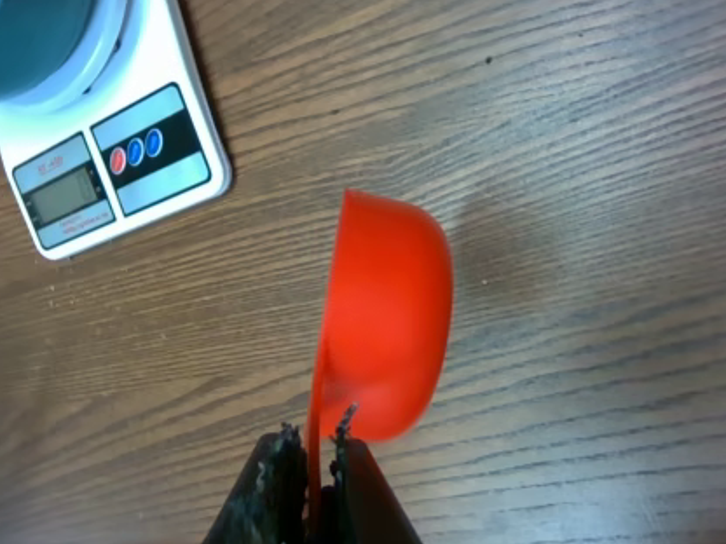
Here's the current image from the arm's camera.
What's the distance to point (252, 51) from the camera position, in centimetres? About 29.4 cm.
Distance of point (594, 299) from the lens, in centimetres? 25.0 cm or so.
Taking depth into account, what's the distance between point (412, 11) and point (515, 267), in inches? It's about 5.0 in.
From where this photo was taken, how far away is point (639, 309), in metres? Looks like 0.244 m.
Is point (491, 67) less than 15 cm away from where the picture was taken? No.
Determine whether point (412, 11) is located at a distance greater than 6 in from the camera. Yes.
